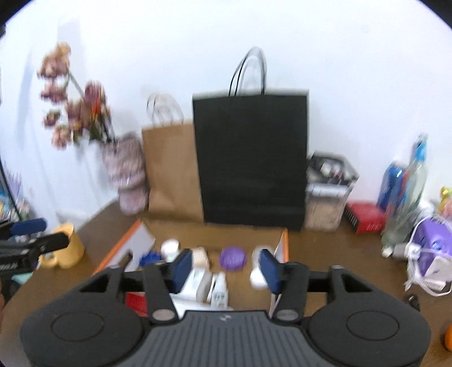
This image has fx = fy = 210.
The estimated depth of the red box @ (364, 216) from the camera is 452 millimeters.
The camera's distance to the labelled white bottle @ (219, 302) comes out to 321 millimeters.
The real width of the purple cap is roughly 54 millimeters.
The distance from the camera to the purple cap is 414 millimeters.
